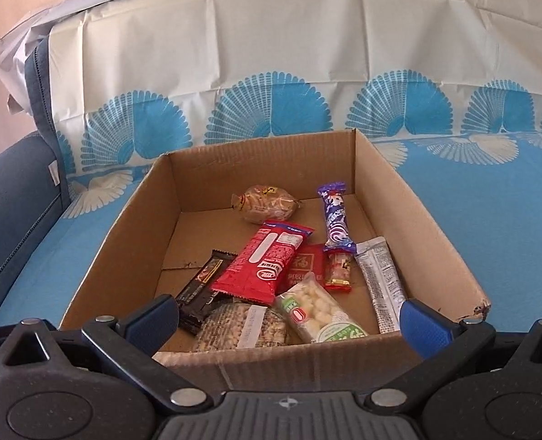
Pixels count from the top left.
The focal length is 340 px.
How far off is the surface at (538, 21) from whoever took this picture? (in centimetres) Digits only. 60.4
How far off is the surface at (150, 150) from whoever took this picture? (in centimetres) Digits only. 69.2
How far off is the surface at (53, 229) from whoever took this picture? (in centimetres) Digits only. 59.3
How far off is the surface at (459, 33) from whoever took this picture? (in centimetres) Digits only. 62.8
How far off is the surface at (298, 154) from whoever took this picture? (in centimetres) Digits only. 46.5
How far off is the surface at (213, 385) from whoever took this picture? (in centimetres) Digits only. 17.8
